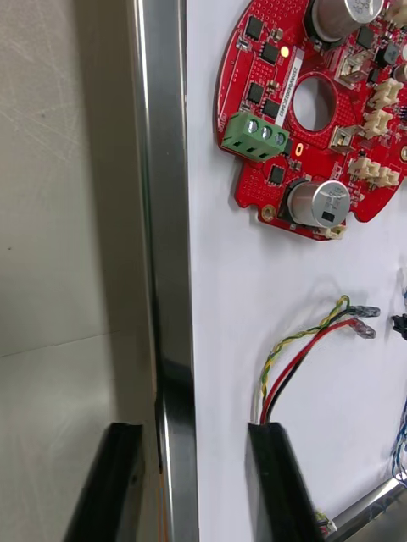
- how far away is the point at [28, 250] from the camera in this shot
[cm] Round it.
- About 9cm.
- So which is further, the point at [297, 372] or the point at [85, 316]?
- The point at [297, 372].
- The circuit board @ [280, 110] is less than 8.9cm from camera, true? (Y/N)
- N.
